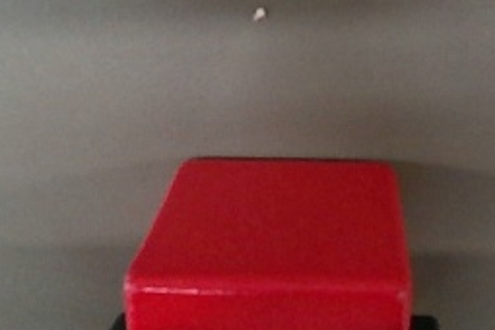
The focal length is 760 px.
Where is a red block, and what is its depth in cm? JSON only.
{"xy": [270, 274], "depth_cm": 13.2}
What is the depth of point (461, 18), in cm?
16.3
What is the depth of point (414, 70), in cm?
16.7
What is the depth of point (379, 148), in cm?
17.3
